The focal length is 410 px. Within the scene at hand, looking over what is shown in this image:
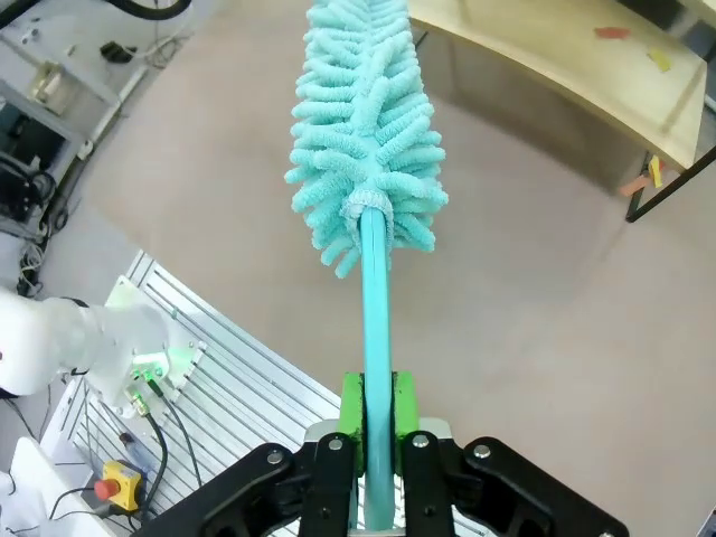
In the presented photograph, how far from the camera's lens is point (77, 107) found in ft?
6.415

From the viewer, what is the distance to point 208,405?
638 millimetres

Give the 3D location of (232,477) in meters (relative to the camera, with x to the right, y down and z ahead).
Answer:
(-0.027, 0.047, 0.088)

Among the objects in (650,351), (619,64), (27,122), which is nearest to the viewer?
(619,64)

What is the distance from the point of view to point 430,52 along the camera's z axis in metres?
0.533

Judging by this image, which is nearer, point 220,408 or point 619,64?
point 619,64

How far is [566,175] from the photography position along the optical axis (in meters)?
0.454

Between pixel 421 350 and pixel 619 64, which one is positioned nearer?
pixel 619 64

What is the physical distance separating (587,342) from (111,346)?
0.652 metres

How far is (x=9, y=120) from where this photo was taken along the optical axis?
5.058 feet

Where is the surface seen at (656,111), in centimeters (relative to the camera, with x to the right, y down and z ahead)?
(31.0, -16.8, 29.5)

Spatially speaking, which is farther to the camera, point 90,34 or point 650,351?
point 90,34

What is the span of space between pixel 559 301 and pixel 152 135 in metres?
0.701

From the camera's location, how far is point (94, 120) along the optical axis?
2034mm

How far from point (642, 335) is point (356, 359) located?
14.20 inches

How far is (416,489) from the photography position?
8.5 centimetres

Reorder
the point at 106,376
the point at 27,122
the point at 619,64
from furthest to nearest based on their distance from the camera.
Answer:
the point at 27,122 > the point at 106,376 > the point at 619,64

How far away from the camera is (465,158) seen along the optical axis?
0.495 meters

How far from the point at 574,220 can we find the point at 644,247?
0.338 feet

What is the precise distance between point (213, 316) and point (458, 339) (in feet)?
1.343

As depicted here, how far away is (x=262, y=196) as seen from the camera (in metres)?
0.567

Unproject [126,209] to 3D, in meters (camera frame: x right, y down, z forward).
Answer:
(-0.382, -0.123, 0.641)

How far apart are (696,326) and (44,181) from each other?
266.0 cm
